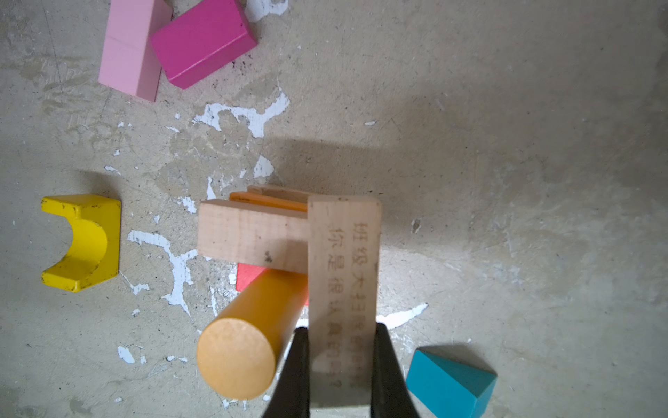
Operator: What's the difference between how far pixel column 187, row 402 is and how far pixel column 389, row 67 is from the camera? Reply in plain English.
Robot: Pixel column 187, row 402 is more remote from the camera than pixel column 389, row 67 by 4.8 centimeters.
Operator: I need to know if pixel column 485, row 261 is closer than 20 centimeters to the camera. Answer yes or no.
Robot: yes
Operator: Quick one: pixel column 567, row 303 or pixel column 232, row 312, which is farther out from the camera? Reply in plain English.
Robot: Ranking pixel column 232, row 312 and pixel column 567, row 303 by depth, the farther comes out as pixel column 567, row 303.
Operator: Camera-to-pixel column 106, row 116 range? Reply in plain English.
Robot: The picture puts pixel column 106, row 116 at a depth of 17.4 centimeters.
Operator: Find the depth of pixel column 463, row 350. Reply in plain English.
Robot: Relative to the camera, pixel column 463, row 350 sits at a depth of 16.4 centimeters.
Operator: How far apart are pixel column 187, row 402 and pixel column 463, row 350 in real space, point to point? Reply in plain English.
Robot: The distance of pixel column 187, row 402 from pixel column 463, row 350 is about 22.4 centimeters.
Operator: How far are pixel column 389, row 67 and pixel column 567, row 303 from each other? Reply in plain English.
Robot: Pixel column 389, row 67 and pixel column 567, row 303 sit about 18.3 centimeters from each other.
